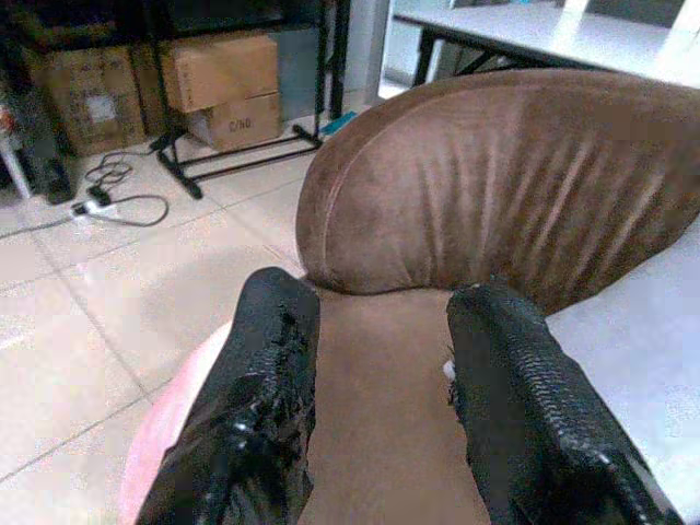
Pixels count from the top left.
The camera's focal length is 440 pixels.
Out of point column 80, row 223 and point column 167, row 430, the one further from the camera is point column 80, row 223.
Point column 30, row 294 appears at a camera distance of 46.8 in.
The Euclidean distance from point column 596, row 187 to point column 91, row 433 measures 41.1 in.
The camera sees point column 91, row 433 at a depth of 36.0 in.
The distance from the camera to point column 596, row 187 comes out to 25.4 in.
Between point column 545, row 205 and point column 55, row 335, the object deeper in the scene is point column 55, row 335.
Point column 545, row 205 lies at a distance from point column 30, row 294 of about 50.6 in.
